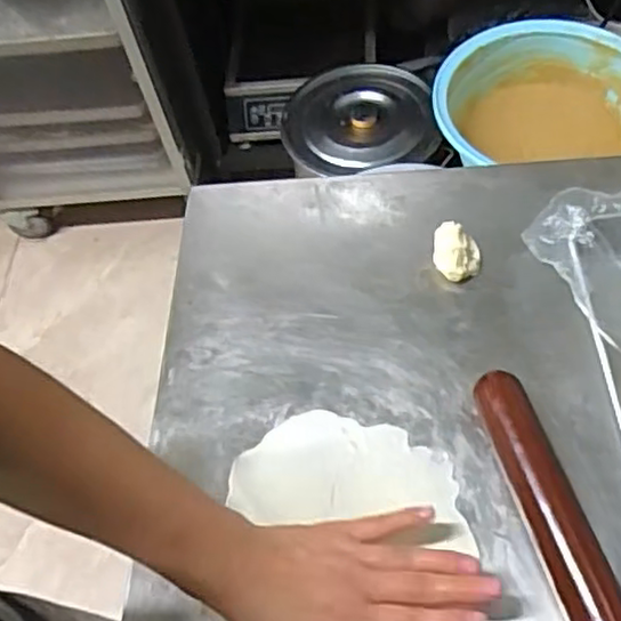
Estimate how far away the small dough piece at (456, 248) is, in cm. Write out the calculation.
Edge pixels: (455, 221), (455, 283)
Physical size ≈ 5.6 cm
Size in pixels = 283 - 221 = 62 px
Focal length ≈ 750 px
Distance = focal length * physical size / size in pixels = 750 * 5.6 / 62 = 67.7 cm
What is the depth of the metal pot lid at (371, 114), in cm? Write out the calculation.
Edge pixels: (280, 132), (440, 132)
Physical size ≈ 31.6 cm
Size in pixels = 440 - 280 = 160 px
Distance = focal length * physical size / size in pixels = 750 * 31.6 / 160 = 148.1 cm
